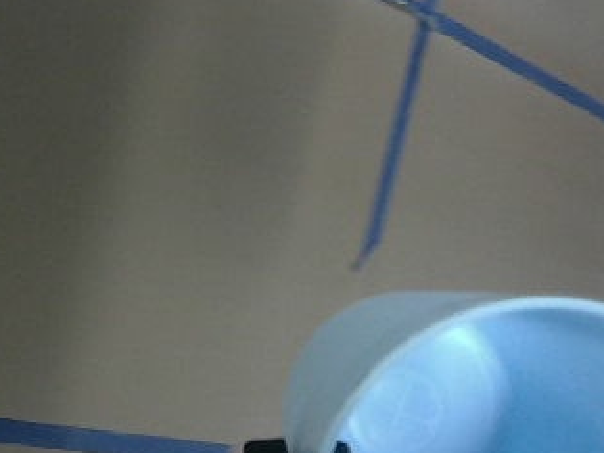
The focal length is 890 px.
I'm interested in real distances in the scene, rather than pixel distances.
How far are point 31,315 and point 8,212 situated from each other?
4.1 centimetres

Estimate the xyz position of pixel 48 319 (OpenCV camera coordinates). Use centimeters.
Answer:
(-9.8, 3.6, 33.9)

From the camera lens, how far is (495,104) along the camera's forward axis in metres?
0.448

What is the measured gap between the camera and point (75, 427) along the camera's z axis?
35.1 centimetres

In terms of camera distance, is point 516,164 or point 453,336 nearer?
point 453,336

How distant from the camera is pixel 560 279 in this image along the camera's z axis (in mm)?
483

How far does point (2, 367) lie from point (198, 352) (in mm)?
82

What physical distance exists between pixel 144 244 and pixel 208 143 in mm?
50

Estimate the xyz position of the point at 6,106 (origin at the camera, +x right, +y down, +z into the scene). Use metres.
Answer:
(-0.110, -0.044, 0.321)

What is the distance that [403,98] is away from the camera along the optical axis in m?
0.418

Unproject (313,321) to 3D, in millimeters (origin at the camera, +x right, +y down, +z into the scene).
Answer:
(5, 42, 404)

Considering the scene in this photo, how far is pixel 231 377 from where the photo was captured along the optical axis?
1.262ft

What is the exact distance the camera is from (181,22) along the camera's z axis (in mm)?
354

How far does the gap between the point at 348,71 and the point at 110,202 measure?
0.411ft

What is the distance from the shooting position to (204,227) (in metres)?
0.370

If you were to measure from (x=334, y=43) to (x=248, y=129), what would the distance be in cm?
5.8

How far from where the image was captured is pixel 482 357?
0.681 ft

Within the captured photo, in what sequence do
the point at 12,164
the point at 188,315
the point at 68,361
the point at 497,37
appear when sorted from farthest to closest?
the point at 497,37 > the point at 188,315 > the point at 68,361 > the point at 12,164

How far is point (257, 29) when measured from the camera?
0.373m

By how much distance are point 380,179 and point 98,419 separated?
0.165 m

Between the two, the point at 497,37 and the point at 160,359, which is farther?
the point at 497,37

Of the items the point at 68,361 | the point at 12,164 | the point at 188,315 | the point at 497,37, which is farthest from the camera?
the point at 497,37
